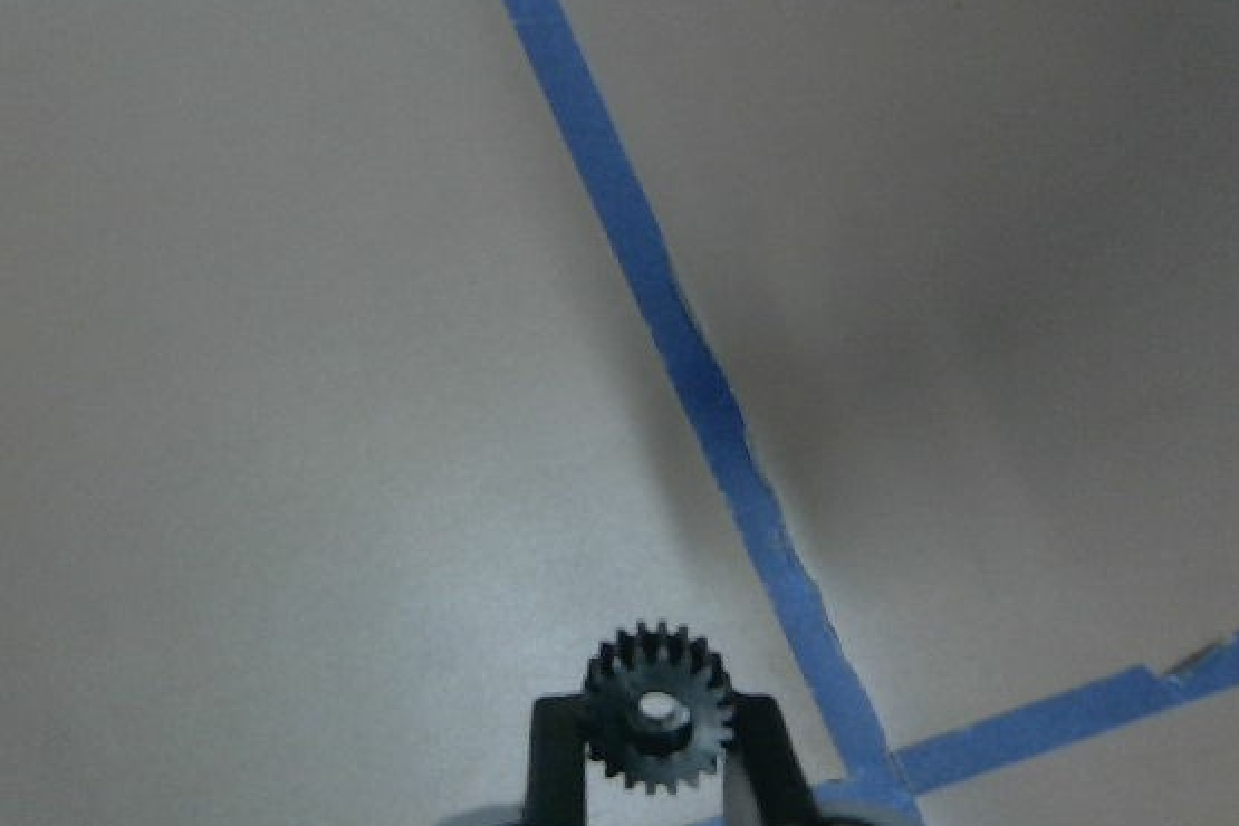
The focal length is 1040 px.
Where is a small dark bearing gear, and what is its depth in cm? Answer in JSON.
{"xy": [657, 695], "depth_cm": 16.1}
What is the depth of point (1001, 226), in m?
0.191
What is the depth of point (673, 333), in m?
0.203
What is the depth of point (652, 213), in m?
0.202
